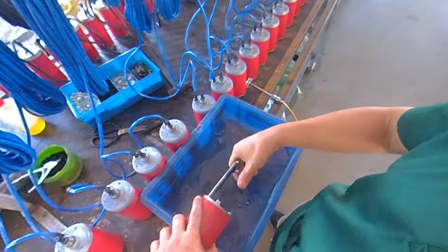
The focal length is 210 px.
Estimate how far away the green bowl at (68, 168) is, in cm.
70.6
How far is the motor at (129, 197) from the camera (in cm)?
57.6
